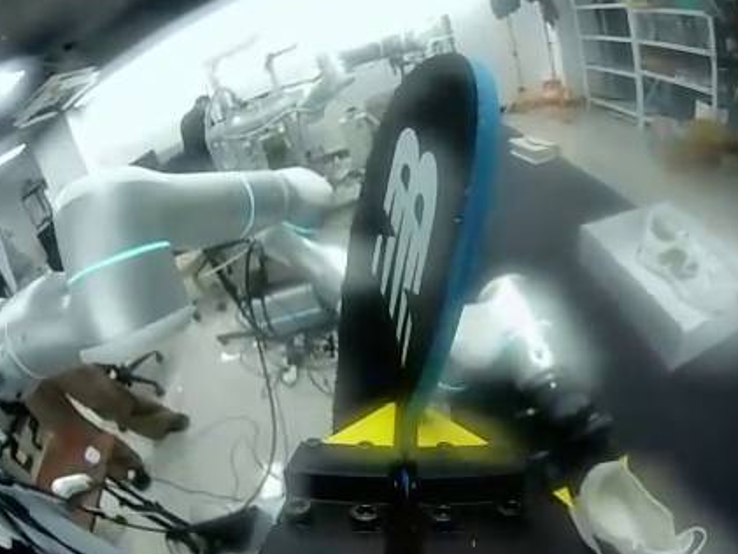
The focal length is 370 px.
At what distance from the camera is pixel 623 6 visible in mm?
2448

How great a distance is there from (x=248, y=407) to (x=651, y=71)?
15.077 ft

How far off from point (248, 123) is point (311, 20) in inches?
114.52

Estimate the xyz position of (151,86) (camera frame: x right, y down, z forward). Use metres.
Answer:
(-2.794, -2.315, 3.599)

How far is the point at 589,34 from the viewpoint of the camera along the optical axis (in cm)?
356.1

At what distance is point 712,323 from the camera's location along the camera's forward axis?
1.367 feet

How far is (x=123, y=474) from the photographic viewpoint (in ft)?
4.867

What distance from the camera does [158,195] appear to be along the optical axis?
326 mm

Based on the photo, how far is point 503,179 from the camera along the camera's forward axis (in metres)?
1.246

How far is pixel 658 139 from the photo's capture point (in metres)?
2.262

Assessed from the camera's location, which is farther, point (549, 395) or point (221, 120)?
point (221, 120)

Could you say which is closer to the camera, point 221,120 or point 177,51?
point 221,120

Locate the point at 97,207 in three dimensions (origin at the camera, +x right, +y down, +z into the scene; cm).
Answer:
(-24.9, -6.0, 26.5)

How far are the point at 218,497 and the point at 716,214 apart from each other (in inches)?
135.86

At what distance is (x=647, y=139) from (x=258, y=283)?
3.905 meters

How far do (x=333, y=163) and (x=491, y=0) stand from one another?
2864mm

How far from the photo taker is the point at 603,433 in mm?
405

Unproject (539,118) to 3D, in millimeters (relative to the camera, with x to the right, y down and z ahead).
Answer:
(2192, -2105, 4180)

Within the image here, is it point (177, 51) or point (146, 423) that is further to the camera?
point (177, 51)

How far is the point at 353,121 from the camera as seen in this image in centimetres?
391.8

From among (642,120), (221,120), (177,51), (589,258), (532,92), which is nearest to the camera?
(589,258)

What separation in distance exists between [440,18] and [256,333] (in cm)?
198.2

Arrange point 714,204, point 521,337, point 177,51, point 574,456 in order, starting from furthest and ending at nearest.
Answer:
point 177,51 → point 714,204 → point 521,337 → point 574,456
